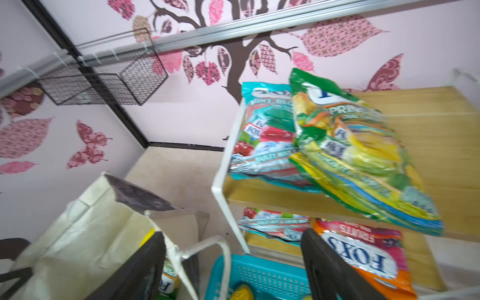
Up or down, and how much, to bring the fingers in line with the teal basket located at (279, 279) in the wrist camera picture?
Options: down by 0.300 m | up by 0.300 m
-> down by 0.300 m
How far to the left or right of where the gripper is pointing is the teal basket?
Options: left by 0.096 m | right by 0.096 m
-> right by 0.096 m
remaining TCP advance to the teal basket?
Options: 0.125 m | 0.063 m
-> 0.125 m
